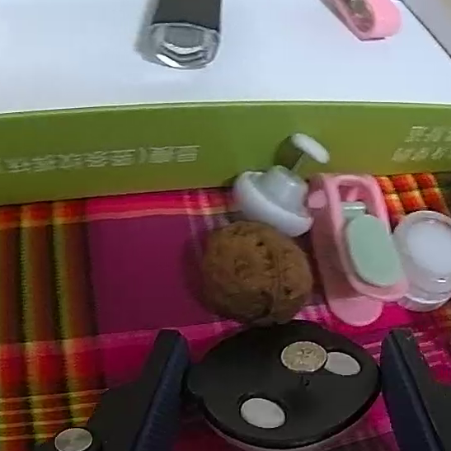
Input: Give the horizontal direction the round black disc has to move in to be centred in the image. Answer in JSON.
Output: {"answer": "left"}
Input: Is the round black disc more than 3cm wide? Answer in JSON.
Output: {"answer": true}
